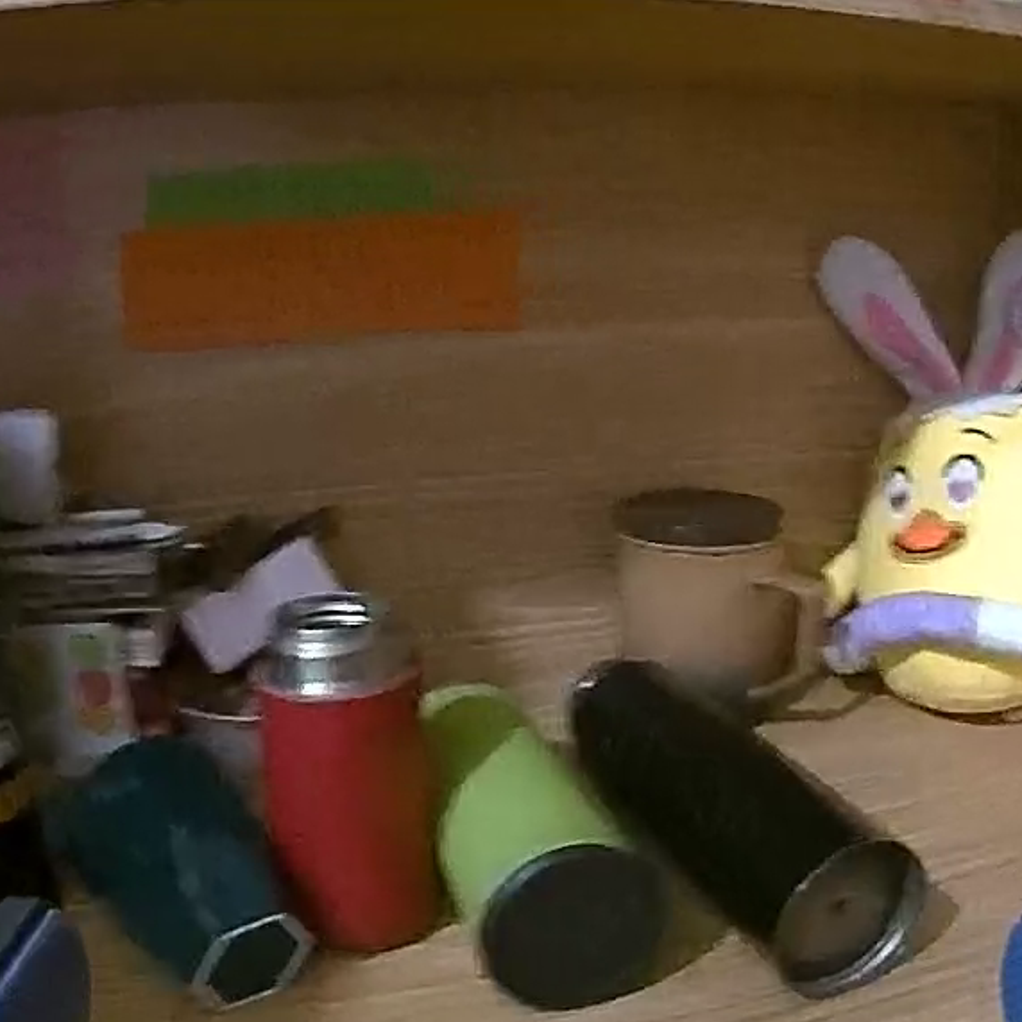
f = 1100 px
Placing a thin print of this photo face up on a lightbox and looking down, which side would the black tumbler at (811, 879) appear on: right or left?
Answer:
right
Moving the tan mug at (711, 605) and the black tumbler only sideways so that one eclipses the other as seen from the camera, which gets eclipsed, the black tumbler or the tan mug?
Answer:
the tan mug
Would the red flask be cut away before the middle if you cropped the photo bit by bit from its right side?
Answer:
no
Which would be the incorrect pick if the instruction was 'take the one on the right in this view', the red flask or the yellow chick plush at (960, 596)?
Answer:
the red flask
If you moved straight from the lens to each object at the same pace, which trip, to the black tumbler or the tan mug, would be slower?
Answer:
the tan mug
To touch the yellow chick plush and then the tan mug, should the gripper travel to the left or right?
Answer:
left
